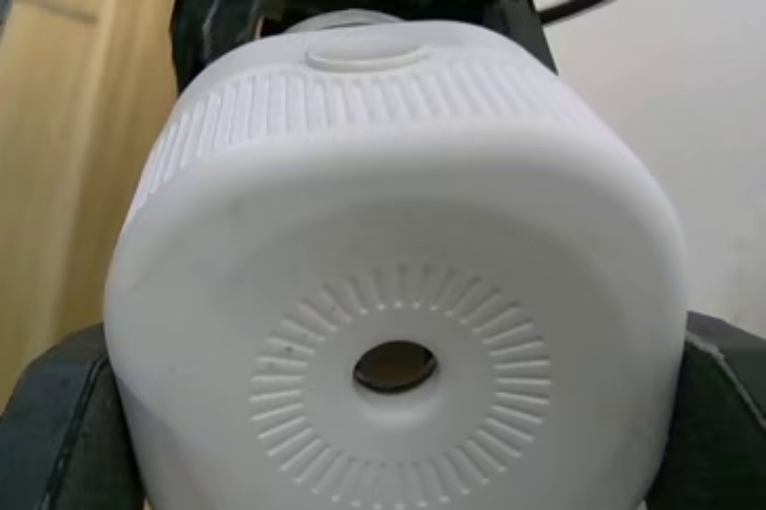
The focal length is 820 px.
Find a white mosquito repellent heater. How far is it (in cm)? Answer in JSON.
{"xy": [395, 311], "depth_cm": 8.2}
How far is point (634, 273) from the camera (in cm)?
7.8
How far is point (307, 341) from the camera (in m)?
0.08
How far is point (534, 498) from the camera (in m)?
0.09
